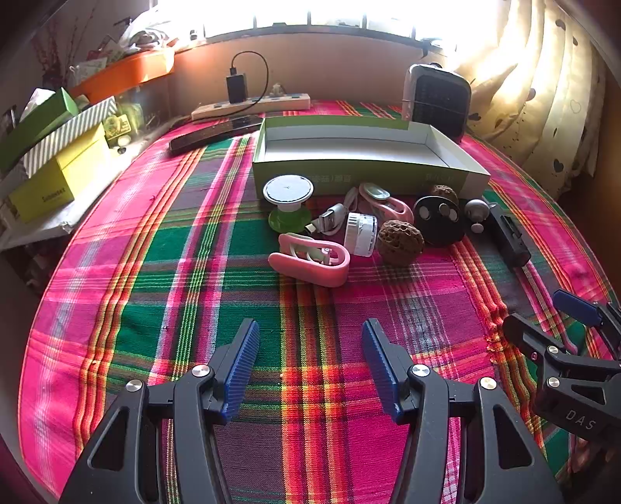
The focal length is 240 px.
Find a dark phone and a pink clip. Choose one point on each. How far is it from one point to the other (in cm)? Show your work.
Dark phone: at (236, 126), depth: about 31.8 cm
Pink clip: at (320, 268), depth: about 13.2 cm
Offset across the image: about 24.9 cm
Depth offset = 31.8 - 13.2 = 18.6 cm
Distance = sqrt(offset across the image^2 + depth offset^2) = sqrt(24.9^2 + 18.6^2) = 31.1 cm
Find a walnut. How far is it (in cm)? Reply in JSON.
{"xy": [399, 240], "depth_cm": 13.9}
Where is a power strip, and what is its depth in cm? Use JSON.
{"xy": [290, 102], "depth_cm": 40.6}
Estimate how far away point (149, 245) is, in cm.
16.8
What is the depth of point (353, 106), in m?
0.47
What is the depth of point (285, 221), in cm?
16.8
